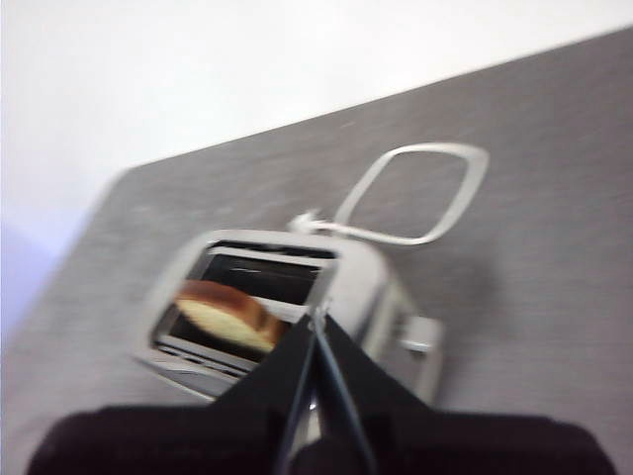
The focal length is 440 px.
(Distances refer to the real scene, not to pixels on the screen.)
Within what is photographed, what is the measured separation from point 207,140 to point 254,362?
717 mm

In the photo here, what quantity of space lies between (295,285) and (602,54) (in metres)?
0.539

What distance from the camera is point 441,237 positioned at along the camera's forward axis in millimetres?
555

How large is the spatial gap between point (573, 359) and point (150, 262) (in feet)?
2.254

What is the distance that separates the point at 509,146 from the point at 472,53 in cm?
18.5

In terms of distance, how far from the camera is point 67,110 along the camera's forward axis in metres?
0.993

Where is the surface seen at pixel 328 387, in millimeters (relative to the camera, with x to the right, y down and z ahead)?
(1, 36, 106)

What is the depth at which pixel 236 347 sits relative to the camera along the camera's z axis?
1.248ft

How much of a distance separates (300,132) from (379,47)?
0.217 meters

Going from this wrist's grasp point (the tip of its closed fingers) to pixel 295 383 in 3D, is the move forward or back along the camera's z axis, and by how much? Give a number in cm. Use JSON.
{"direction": "back", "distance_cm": 4.6}

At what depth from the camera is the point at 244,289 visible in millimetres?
409

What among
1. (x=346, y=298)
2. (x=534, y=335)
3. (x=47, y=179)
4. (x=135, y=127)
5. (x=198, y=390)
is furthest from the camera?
(x=47, y=179)

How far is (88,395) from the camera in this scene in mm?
690

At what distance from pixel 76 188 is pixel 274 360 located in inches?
50.94

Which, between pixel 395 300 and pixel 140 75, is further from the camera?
pixel 140 75

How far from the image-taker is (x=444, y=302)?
50.1cm

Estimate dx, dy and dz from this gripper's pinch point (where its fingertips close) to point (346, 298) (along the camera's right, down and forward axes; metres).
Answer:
(0.017, 0.021, 0.205)

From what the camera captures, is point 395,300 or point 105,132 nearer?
point 395,300

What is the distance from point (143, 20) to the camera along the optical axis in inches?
29.66

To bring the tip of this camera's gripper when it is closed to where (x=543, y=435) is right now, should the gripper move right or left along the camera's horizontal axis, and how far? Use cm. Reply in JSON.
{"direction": "right", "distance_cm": 2.8}

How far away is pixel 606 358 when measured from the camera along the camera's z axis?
39.8 centimetres

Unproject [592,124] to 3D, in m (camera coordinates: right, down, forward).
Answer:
(0.327, -0.137, 0.547)

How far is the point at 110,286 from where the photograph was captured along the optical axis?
2.746 feet

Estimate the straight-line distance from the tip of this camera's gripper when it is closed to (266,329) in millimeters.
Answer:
216

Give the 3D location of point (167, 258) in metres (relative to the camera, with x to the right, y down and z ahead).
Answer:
(-0.282, 0.041, 0.804)

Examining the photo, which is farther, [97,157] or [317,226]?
[97,157]

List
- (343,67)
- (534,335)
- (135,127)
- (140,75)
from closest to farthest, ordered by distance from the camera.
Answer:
(534,335)
(343,67)
(140,75)
(135,127)
